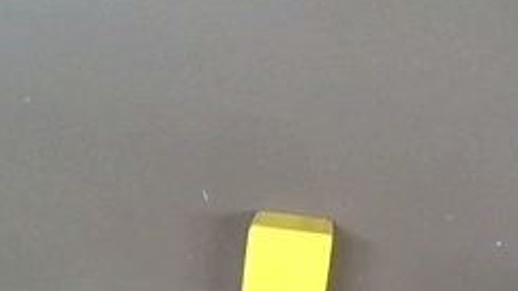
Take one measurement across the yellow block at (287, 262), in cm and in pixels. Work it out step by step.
Real size ≈ 4.9 cm
Edges: (246, 257), (327, 267)
Size in pixels = sqrt((327 - 246)^2 + (267 - 257)^2) = 82 px
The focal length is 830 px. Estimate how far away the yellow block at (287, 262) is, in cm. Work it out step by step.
Depth = focal length * real size / size in pixels = 830 * 4.9 / 82 = 49.6 cm
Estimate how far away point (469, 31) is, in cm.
51.5
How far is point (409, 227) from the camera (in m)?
0.54
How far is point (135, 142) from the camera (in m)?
0.54
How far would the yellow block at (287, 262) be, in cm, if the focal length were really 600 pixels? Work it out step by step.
Depth = focal length * real size / size in pixels = 600 * 4.9 / 82 = 35.9 cm
